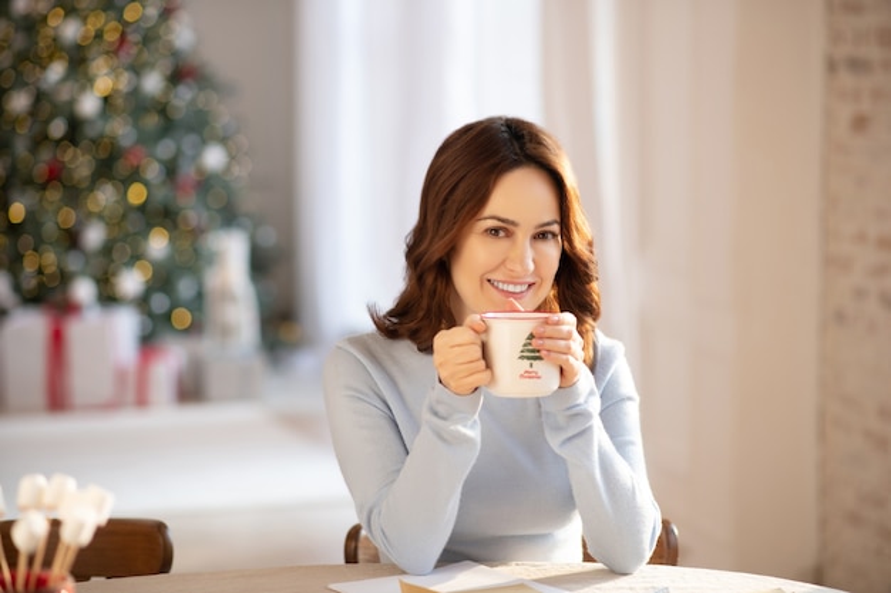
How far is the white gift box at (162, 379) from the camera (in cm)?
757.7
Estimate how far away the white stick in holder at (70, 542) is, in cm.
233.5
